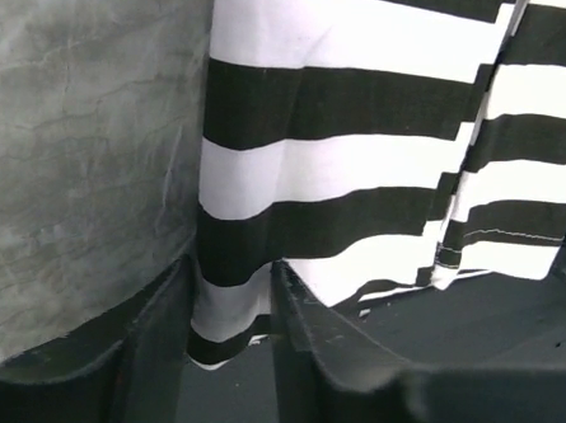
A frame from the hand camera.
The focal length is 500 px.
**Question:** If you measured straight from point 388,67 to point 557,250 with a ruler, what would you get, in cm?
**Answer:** About 14.4 cm, straight-line.

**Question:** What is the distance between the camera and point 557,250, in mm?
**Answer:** That's 233 mm.

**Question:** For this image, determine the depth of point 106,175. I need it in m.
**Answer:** Roughly 0.123 m.

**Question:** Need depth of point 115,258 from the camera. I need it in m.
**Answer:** About 0.136 m from the camera.

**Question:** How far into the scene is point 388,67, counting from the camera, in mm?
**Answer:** 141 mm, roughly.

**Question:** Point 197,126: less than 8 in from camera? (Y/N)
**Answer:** Y

